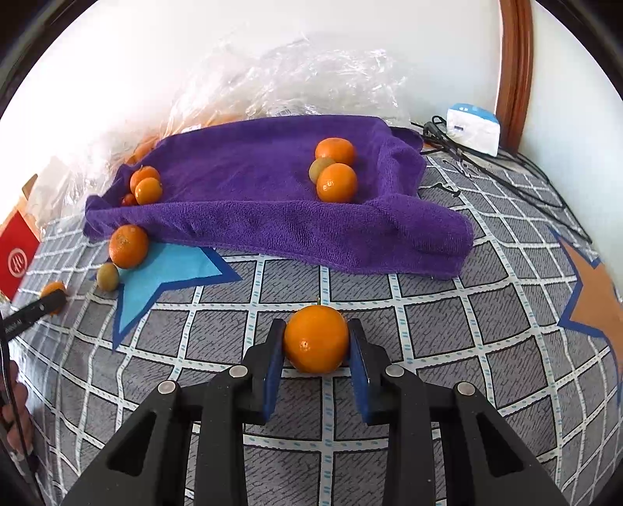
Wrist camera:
I need to know if the spot at pixel 201,305 is closer than 0.06m to the camera.
Options: Yes | No
-> No
I need to know if the spot at pixel 304,405 is closer than 0.05m to the camera.
Options: Yes | No
-> No
I need to know if the spot at pixel 473,292 is closer than 0.3m to the camera.
Options: Yes | No
-> Yes
I need to know if the spot at pixel 413,365 is closer than 0.07m to the camera.
Options: Yes | No
-> No
I need to know if the spot at pixel 402,101 is closer than 0.72m to the camera.
Options: Yes | No
-> Yes
I need to know if the spot at pixel 373,162 is closer than 0.3m to the camera.
Options: Yes | No
-> Yes
Guess how far the spot at pixel 336,462 is from the lens.
Options: 0.142m | 0.080m
-> 0.080m
